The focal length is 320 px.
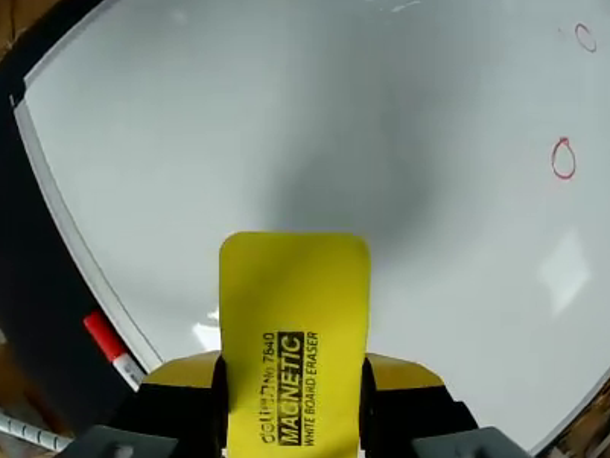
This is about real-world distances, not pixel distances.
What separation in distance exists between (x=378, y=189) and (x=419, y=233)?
3.8cm

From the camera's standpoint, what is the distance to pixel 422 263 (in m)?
0.195

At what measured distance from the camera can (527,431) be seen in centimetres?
20.6

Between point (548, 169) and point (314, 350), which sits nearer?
point (314, 350)

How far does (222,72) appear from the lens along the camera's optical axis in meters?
0.185

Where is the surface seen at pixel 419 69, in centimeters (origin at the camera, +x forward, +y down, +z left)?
(18.7, -10.7, -7.8)

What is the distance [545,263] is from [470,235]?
80 mm

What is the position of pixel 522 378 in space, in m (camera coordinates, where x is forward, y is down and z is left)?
(0.202, 0.126, -0.183)

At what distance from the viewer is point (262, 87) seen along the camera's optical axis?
186 millimetres

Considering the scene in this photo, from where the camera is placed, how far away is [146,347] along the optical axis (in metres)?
0.193

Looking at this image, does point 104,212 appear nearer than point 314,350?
No

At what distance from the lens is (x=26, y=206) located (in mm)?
188

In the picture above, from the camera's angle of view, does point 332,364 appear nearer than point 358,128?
Yes

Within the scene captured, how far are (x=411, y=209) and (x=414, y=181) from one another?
0.057 feet

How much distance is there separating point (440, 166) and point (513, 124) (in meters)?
0.075

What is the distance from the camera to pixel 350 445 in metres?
0.091

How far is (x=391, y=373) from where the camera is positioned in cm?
9.0

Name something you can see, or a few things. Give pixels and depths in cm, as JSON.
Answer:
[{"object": "eraser", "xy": [294, 365], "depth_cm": 9.4}, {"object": "marker", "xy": [111, 346], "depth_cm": 19.1}]
